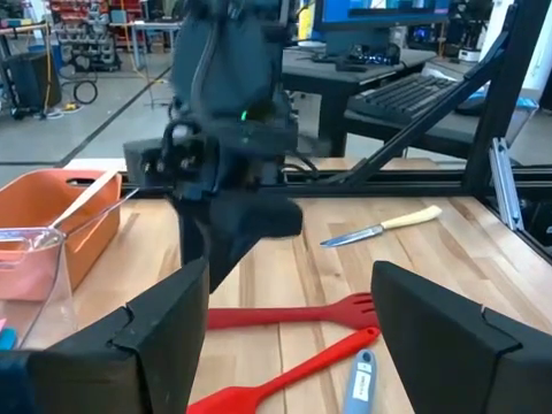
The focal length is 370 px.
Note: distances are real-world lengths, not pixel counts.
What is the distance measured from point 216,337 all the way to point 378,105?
638mm

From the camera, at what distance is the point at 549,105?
384.8 centimetres

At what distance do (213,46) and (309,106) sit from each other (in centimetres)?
83.7

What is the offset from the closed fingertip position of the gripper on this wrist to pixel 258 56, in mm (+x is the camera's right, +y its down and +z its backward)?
(-16, -113, -121)

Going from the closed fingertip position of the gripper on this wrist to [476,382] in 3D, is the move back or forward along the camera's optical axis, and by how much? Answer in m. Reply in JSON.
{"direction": "back", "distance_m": 0.045}

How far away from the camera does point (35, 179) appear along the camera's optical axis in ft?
1.69

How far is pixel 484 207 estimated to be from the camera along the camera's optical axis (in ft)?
2.07

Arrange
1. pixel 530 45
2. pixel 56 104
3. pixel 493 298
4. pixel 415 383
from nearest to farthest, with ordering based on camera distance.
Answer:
pixel 415 383 < pixel 493 298 < pixel 530 45 < pixel 56 104

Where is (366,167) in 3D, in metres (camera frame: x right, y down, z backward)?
(0.148, -0.066, -0.625)

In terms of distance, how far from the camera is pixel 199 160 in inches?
10.84

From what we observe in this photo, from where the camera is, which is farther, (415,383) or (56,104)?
(56,104)

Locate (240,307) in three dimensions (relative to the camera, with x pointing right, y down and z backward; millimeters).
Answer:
(-39, 112, -412)

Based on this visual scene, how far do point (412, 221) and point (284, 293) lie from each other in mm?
255

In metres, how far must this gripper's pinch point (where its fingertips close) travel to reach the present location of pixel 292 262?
0.38

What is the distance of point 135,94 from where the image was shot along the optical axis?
14.622ft

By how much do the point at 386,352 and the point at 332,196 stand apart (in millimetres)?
323

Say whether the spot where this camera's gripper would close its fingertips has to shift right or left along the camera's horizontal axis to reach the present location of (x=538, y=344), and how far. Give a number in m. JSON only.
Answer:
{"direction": "right", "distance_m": 0.038}

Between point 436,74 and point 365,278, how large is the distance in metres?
0.91

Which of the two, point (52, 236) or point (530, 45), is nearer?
point (52, 236)

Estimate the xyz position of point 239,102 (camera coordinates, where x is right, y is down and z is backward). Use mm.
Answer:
(-23, -67, -238)

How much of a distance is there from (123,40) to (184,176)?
17.770 feet

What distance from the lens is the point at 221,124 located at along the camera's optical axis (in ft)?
0.81

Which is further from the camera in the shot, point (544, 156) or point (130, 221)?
point (544, 156)

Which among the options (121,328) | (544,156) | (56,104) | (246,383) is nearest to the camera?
(121,328)

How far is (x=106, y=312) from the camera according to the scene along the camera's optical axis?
396mm

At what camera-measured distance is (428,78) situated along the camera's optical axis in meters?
1.08

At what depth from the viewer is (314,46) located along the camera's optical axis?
1.24 m
